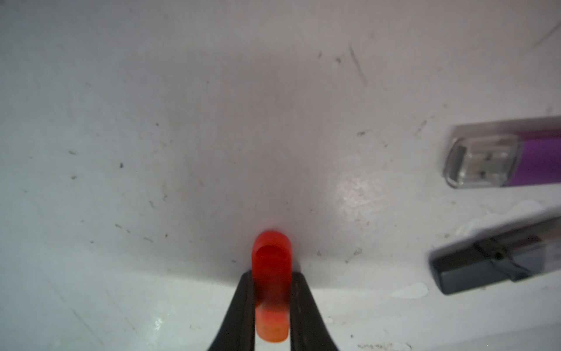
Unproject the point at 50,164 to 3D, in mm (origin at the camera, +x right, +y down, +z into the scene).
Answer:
(-85, -3, 73)

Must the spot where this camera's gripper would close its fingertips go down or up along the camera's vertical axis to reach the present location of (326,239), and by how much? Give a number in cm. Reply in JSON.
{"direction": "up", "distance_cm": 2.4}

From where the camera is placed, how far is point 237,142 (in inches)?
2.71

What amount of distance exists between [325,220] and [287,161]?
0.029 metres

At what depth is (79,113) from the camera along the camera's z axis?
6.6cm

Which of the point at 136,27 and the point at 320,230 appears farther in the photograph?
the point at 320,230

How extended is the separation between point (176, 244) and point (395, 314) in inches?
4.53

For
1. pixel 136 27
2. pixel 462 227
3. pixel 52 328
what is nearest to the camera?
pixel 136 27

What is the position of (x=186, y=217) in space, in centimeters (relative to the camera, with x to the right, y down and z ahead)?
(-3.7, 1.7, 8.2)

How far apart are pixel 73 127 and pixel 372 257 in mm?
125

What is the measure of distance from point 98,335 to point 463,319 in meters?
0.204

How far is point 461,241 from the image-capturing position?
83mm

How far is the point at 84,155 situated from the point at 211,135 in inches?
1.89

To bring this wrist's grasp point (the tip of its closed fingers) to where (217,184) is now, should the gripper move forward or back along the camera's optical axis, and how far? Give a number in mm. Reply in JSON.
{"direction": "back", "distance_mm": 20}

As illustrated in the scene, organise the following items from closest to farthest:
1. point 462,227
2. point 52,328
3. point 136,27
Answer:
1. point 136,27
2. point 462,227
3. point 52,328

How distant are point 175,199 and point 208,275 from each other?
41mm

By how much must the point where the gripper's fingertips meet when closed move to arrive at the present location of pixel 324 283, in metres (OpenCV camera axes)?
(0.023, 0.000, 0.000)

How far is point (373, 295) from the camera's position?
9.8 centimetres

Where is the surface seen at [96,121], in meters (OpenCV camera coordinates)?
(-0.061, -0.016, 0.067)

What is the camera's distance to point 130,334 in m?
0.114

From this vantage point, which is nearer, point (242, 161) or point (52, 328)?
point (242, 161)

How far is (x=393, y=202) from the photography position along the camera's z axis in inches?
3.00

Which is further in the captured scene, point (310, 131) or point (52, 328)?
point (52, 328)

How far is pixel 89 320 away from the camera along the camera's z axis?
110 mm

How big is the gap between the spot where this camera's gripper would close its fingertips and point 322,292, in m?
0.023

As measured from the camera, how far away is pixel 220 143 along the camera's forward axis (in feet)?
0.227

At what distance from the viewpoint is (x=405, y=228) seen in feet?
0.266
